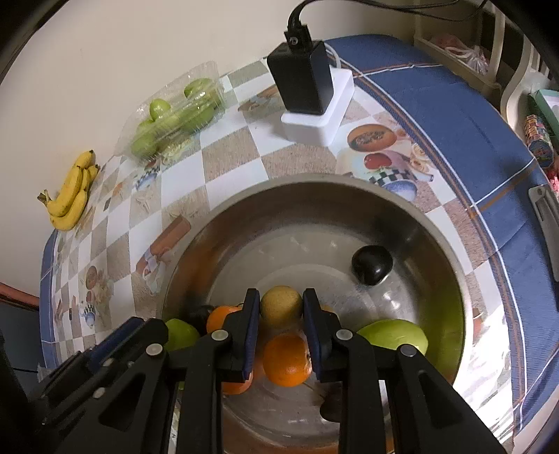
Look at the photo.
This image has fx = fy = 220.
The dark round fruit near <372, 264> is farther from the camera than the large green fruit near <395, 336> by 2.7 cm.
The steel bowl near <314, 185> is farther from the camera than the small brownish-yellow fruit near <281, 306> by 3.6 cm.
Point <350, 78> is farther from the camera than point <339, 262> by 2.8 cm.
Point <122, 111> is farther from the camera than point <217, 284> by 10.9 cm.
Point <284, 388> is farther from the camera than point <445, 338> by 3.6 cm.
